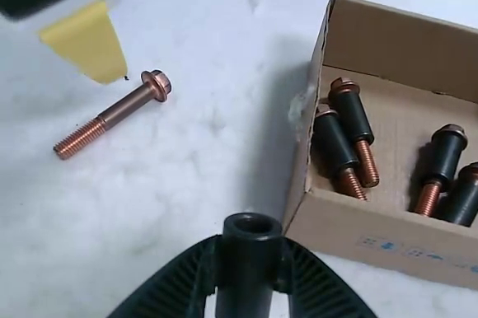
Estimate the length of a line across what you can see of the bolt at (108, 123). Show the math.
Actual span: about 7.0 cm
Endpoints: (67, 158), (166, 76)
Span in pixels = sqrt((166 - 67)^2 + (158 - 76)^2) = 129 px
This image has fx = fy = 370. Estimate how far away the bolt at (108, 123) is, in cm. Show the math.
Depth = focal length * actual span / span in pixels = 370 * 7.0 / 129 = 20.1 cm
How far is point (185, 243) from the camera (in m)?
0.181
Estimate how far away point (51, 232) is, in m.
0.175
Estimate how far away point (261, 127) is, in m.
0.223
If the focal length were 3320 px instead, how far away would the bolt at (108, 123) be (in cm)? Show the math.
Depth = focal length * actual span / span in pixels = 3320 * 7.0 / 129 = 180.2 cm
